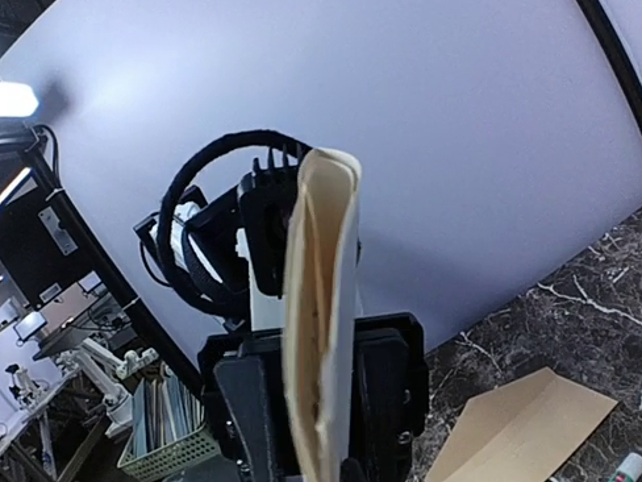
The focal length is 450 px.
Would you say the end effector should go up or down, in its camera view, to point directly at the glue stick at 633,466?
down
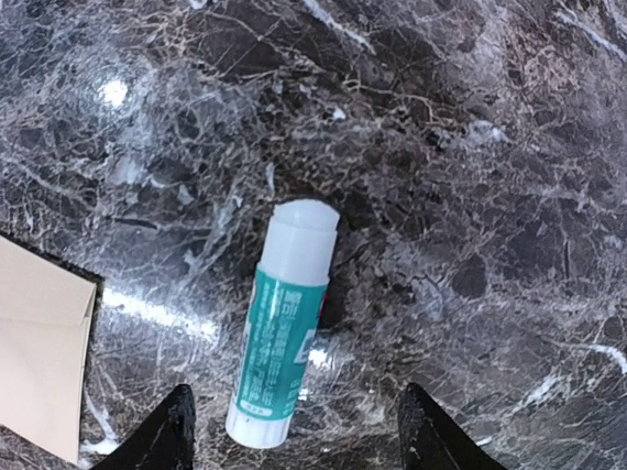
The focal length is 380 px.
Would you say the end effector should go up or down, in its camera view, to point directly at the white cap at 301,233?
up
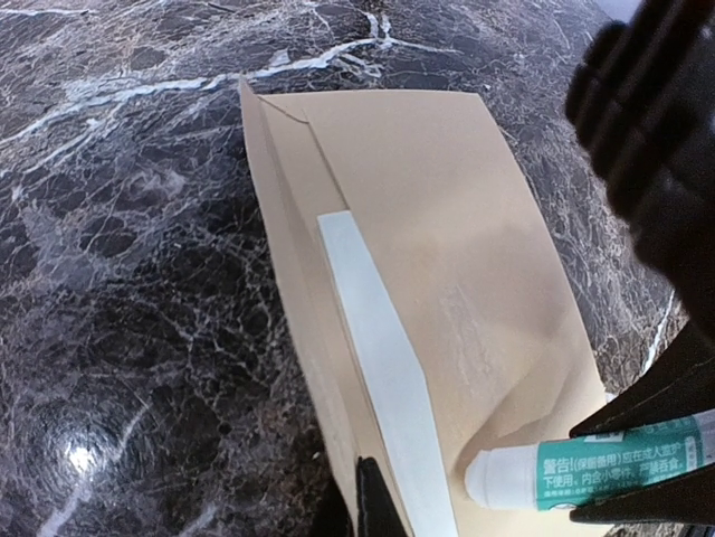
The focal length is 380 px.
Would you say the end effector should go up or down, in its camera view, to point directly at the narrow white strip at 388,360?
up
